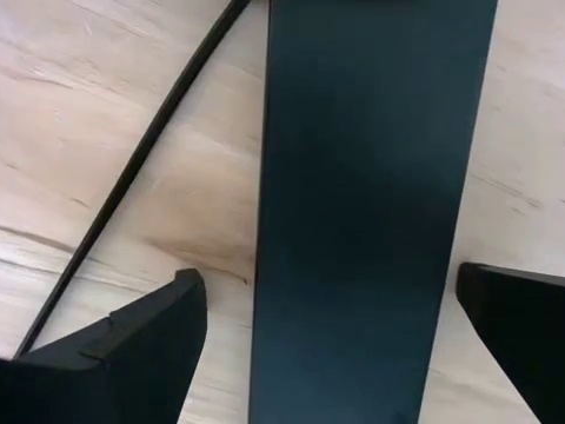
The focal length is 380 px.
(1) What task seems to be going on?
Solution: The gripper seems to be lining up to grasp something from the surface.
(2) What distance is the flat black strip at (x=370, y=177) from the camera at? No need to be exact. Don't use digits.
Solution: Eighty-five millimetres
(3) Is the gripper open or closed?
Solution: The gripper is open.
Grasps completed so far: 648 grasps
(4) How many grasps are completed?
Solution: 648 grasps
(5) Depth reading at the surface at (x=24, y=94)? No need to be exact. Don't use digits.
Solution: Eighty-six millimetres
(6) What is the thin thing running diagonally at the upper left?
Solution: It looks like a black cable or cord.
